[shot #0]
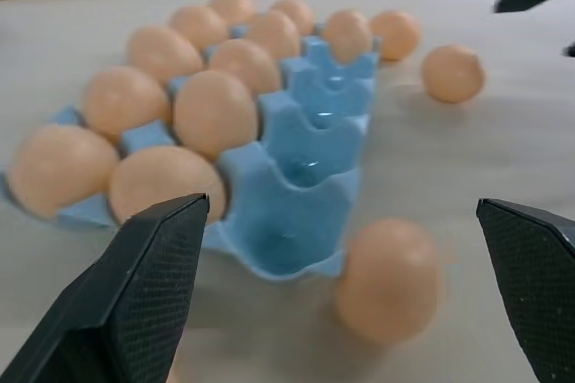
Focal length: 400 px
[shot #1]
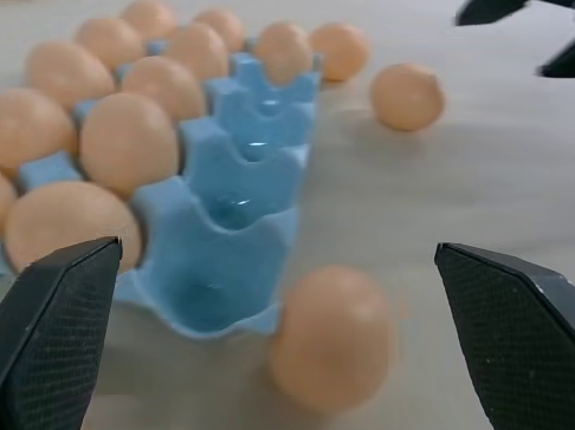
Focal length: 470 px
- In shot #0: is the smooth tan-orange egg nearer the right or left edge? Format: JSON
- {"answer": "right"}
